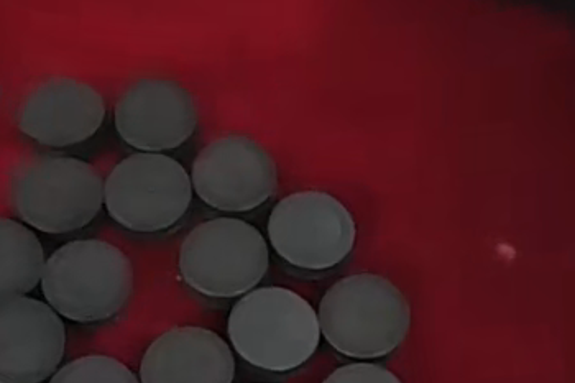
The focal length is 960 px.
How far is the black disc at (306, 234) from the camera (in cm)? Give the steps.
Edge pixels: (267, 233), (356, 233)
Physical span: about 3.3 cm
Apparent span = 356 - 267 = 89 px
Depth = focal length * physical span / apparent span = 960 * 3.3 / 89 = 35.6 cm
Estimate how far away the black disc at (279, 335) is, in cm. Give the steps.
Edge pixels: (227, 330), (320, 330)
Physical span: about 3.3 cm
Apparent span = 320 - 227 = 93 px
Depth = focal length * physical span / apparent span = 960 * 3.3 / 93 = 34.1 cm
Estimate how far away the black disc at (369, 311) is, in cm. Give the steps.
Edge pixels: (317, 315), (410, 315)
Physical span: about 3.3 cm
Apparent span = 410 - 317 = 93 px
Depth = focal length * physical span / apparent span = 960 * 3.3 / 93 = 34.1 cm
